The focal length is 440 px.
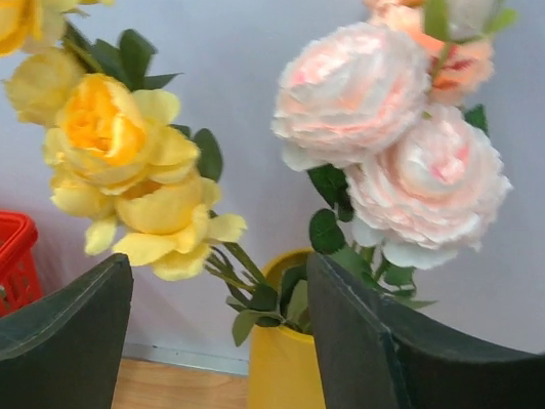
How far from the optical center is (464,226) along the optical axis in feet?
0.68

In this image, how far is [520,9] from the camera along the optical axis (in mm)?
318

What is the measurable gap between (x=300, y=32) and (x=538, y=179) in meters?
0.23

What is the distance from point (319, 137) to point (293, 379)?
0.18m

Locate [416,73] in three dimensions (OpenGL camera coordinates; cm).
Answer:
(6.1, 5.6, -19.7)

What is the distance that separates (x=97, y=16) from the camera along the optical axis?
34.9 cm

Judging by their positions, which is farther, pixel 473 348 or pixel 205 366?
pixel 205 366

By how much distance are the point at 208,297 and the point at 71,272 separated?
7.13 inches

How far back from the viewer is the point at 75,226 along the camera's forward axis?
48.4 centimetres

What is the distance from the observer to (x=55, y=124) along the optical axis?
184mm

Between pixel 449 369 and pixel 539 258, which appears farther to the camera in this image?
pixel 539 258

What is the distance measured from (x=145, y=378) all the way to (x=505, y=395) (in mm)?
575

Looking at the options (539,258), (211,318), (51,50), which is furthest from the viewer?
(211,318)

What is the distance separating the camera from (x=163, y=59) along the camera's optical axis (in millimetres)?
364

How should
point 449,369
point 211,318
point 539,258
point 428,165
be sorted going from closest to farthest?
point 449,369
point 428,165
point 539,258
point 211,318

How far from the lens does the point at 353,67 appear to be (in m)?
0.19

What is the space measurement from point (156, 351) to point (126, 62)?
0.48 meters

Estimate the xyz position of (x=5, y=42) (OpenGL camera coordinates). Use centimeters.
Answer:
(-9.5, 5.8, -14.5)

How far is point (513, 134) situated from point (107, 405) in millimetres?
361

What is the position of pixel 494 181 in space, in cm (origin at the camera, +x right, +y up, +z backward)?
(9.9, 1.0, -21.2)

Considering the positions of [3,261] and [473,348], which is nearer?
[473,348]

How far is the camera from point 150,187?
0.19 metres

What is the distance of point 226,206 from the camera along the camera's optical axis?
17.38 inches
